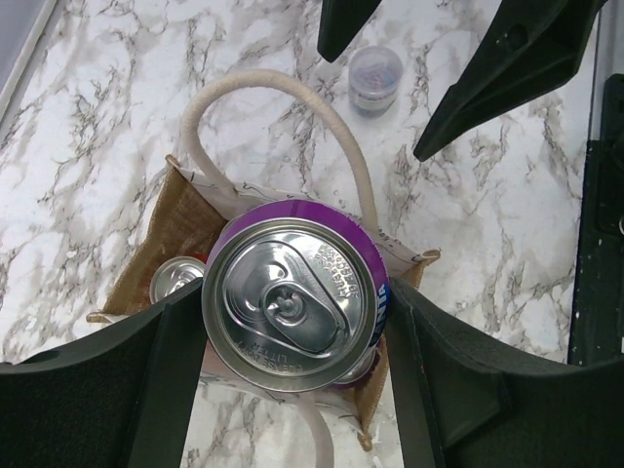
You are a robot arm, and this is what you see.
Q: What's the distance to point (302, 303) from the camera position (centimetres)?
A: Around 11.5 cm.
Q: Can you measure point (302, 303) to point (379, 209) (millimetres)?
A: Around 336 mm.
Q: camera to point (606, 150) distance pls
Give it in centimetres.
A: Around 43.3 cm.
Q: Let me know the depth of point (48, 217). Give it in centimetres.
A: Around 45.4 cm.
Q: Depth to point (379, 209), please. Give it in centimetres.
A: Around 43.7 cm.
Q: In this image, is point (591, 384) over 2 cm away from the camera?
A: Yes.
